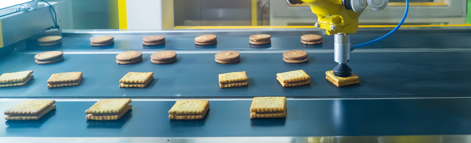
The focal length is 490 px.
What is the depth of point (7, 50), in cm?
100.4
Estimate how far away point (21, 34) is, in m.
1.050
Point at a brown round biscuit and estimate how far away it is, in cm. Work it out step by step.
Position in the image: (48, 55)
Edge pixels: (34, 57), (63, 53)
Span in pixels = √((63 − 34)² + (57 − 53)²) = 29 px
True span ≈ 5.6 cm
Distance from the camera = focal length × true span / span in pixels = 490 × 5.6 / 29 = 94.6 cm
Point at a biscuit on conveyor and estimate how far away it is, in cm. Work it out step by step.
Position in the image: (29, 109)
Edge pixels: (4, 114), (55, 105)
Span in pixels = √((55 − 4)² + (114 − 105)²) = 52 px
True span ≈ 6.9 cm
Distance from the camera = focal length × true span / span in pixels = 490 × 6.9 / 52 = 65.0 cm
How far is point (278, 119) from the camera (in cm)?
64.6
